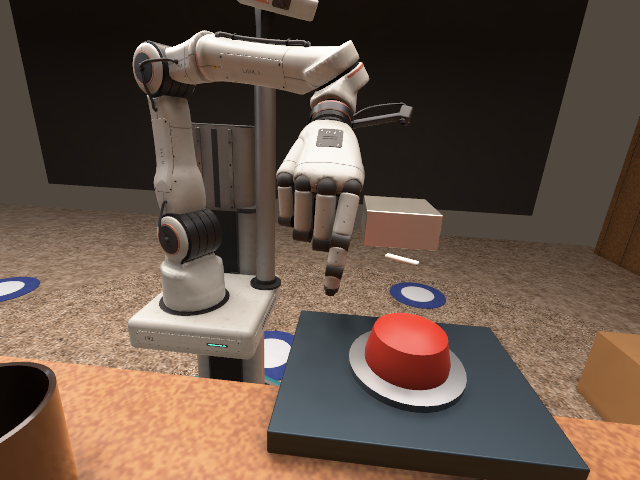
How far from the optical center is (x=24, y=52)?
18.380ft

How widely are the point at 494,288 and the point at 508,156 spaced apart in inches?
139.01

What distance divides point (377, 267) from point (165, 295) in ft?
8.367

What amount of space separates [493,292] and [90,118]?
6902 millimetres

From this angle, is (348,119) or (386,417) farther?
(348,119)

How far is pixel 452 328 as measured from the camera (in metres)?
0.436

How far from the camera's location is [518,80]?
5055 mm

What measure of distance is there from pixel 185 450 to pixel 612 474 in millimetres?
368

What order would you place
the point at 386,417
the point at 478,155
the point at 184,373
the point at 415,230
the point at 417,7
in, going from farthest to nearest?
the point at 478,155 → the point at 417,7 → the point at 184,373 → the point at 415,230 → the point at 386,417

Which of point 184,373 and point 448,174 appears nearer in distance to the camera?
point 184,373

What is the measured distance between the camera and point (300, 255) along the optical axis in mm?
3357

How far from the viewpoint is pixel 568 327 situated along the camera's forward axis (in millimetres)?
2295

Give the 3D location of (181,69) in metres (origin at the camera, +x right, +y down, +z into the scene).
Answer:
(-0.269, -0.331, 0.634)

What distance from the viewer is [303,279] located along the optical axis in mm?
2823

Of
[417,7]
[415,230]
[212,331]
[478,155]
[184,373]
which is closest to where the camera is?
[415,230]

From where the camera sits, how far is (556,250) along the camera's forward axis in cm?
392.0

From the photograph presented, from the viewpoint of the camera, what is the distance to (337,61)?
1.533ft

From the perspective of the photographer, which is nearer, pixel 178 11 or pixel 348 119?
pixel 348 119

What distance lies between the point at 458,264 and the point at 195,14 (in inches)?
214.20

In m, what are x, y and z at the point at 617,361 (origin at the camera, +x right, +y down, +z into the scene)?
(1.350, 0.551, 1.481)

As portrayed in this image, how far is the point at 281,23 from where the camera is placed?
201.17 inches

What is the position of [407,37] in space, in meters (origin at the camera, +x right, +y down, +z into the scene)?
(1.344, -3.111, 5.012)

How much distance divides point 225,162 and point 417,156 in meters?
5.157
